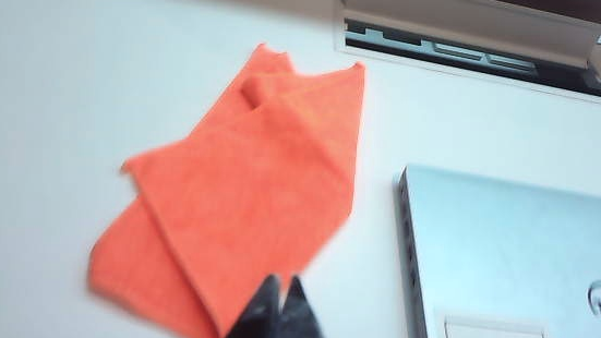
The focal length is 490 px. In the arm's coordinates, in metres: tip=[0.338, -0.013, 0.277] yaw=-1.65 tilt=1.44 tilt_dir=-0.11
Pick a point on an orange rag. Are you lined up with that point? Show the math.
Orange rag: pixel (252, 201)
Spot straight below the gripper: below the picture
Gap right in the picture ≈ -0.007 m
Gap up in the picture ≈ 0.214 m
Picture right, in the arm's axes = (cos(yaw), sin(yaw)) = (cos(-1.65), sin(-1.65)) = (-0.079, -0.997)
Picture up, in the arm's axes = (-sin(yaw), cos(yaw)) = (0.997, -0.079)
Move = gap right × picture right + gap up × picture up = -0.007 × (-0.079, -0.997) + 0.214 × (0.997, -0.079) = (0.214, -0.010) m
Target = tip + move = (0.338, -0.013) + (0.214, -0.010) = (0.552, -0.023) m
Distance to move = √(0.214² + (-0.010)²) = 0.214 m
Lined up (within 0.02 m)? 0.214 ≥ 0.02, so no
